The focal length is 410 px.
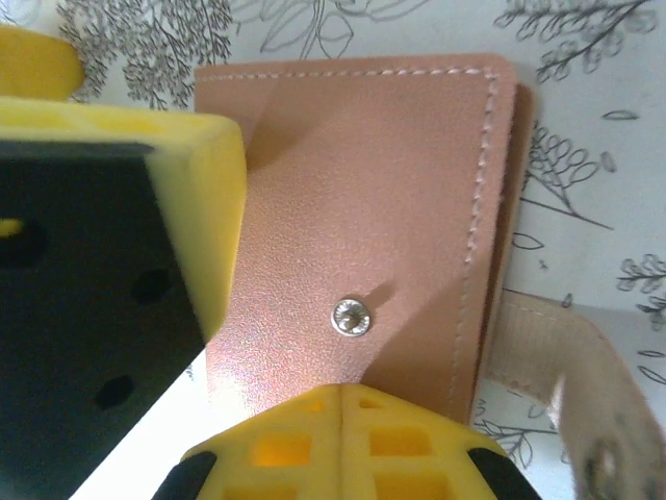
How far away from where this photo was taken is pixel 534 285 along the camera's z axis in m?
0.084

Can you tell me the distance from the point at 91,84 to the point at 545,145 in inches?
5.77

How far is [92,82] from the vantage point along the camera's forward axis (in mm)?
141

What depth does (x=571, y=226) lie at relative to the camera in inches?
3.07

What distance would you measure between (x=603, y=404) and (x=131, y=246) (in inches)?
3.08

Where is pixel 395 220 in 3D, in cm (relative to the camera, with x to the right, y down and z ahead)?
(1.2, -0.6, 8.1)

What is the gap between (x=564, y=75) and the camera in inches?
2.90

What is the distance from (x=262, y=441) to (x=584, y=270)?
0.223 ft

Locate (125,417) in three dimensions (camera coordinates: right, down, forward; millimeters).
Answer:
(-33, 26, 62)

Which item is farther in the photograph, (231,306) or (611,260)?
(231,306)

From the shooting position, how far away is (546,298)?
83 mm

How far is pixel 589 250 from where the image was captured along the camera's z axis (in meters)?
0.077

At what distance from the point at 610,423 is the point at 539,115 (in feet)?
0.182

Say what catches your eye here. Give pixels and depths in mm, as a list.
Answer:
- card holder (364, 199): 82 mm

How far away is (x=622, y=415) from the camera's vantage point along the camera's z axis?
6.4 cm

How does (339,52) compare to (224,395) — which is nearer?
(339,52)

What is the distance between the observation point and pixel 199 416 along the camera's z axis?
14.9 centimetres

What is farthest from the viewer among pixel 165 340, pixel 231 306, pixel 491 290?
pixel 231 306
